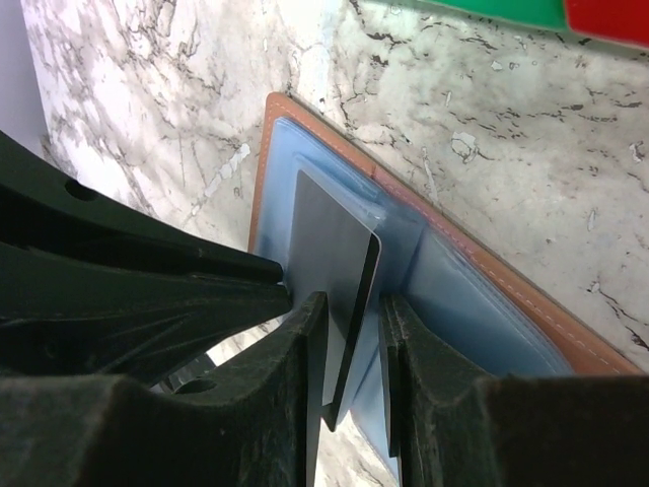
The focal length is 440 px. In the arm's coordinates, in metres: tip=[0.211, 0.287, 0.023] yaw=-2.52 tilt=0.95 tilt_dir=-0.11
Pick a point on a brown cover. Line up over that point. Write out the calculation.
Brown cover: at (591, 355)
Spot straight below the gripper: (359, 298)
Error right in the image ≈ 0.074 m
Error up in the image ≈ 0.005 m, after correcting for the viewing angle (in raw pixels, the point is below the landing spot)
Image right, in the arm's axes = (cos(yaw), sin(yaw)) = (cos(-2.52), sin(-2.52)) = (-0.813, -0.582)
Image up, in the arm's axes = (-sin(yaw), cos(yaw)) = (0.582, -0.813)
Move = error right × image right + error up × image up = 0.074 × (-0.813, -0.582) + 0.005 × (0.582, -0.813) = (-0.057, -0.047) m
Target = tip + move = (0.211, 0.287) + (-0.057, -0.047) = (0.154, 0.240) m
Length of the move = √((-0.057)² + (-0.047)²) = 0.074 m
Lined up already (within 0.02 m)? 0.074 ≥ 0.02, so no
